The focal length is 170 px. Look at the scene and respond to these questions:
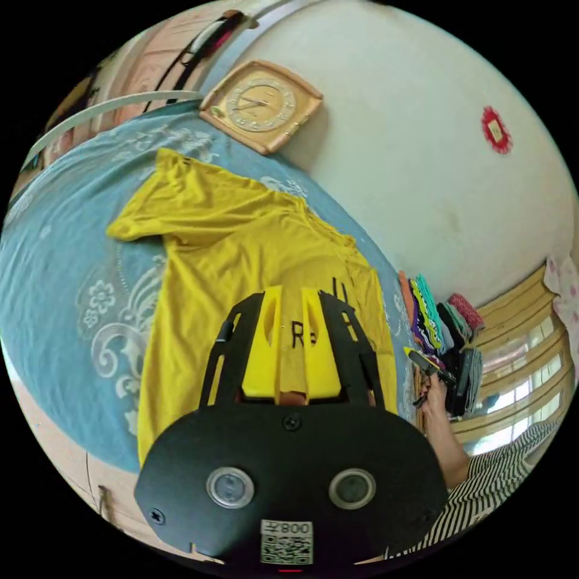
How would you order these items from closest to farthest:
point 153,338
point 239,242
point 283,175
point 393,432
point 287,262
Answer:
point 393,432 < point 153,338 < point 239,242 < point 287,262 < point 283,175

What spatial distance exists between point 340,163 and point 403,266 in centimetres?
90.6

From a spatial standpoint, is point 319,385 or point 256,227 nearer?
point 319,385

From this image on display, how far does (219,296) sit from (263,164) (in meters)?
0.613

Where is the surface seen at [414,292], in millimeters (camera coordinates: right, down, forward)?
(862, -12, 1020)

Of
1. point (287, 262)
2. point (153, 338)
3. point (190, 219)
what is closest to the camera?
point (153, 338)

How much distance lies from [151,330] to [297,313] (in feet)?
0.899

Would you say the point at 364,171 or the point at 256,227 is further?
the point at 364,171

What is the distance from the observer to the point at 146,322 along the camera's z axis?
0.607 ft

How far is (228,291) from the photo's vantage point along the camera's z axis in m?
0.276

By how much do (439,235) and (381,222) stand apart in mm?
475

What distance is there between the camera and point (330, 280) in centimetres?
50.6

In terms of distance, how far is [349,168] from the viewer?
745 mm

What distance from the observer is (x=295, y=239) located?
47.1 centimetres

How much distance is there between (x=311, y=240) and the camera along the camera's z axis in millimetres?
525

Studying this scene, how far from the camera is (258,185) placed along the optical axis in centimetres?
45.1

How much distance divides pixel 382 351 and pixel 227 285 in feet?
1.830

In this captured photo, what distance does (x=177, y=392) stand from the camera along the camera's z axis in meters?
0.166

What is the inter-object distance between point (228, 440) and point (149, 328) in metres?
0.229

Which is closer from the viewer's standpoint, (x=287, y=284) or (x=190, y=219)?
(x=190, y=219)

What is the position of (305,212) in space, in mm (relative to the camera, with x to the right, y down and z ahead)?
(47, -295, 572)

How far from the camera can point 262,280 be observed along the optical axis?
331 millimetres

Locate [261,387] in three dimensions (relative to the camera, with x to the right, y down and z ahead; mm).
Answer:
(-13, 38, 62)
